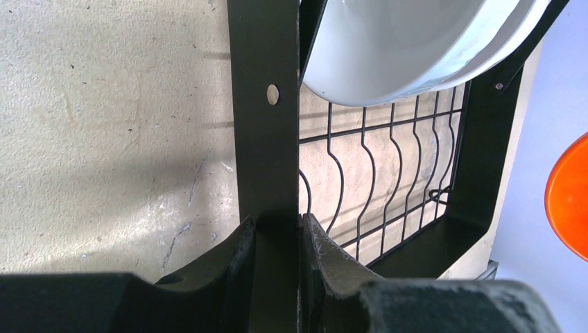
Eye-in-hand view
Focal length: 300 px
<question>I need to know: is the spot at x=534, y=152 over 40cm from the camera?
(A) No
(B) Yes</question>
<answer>B</answer>
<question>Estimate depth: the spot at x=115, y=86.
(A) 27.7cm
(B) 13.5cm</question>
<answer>B</answer>
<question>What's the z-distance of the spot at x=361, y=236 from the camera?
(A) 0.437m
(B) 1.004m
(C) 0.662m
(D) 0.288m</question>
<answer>D</answer>
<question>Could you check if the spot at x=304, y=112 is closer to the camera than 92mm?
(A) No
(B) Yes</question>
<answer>A</answer>
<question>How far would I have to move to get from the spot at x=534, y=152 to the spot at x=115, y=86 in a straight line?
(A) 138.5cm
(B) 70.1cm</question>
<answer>B</answer>
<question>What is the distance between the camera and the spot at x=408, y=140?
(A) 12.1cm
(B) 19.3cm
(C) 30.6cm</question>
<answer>C</answer>
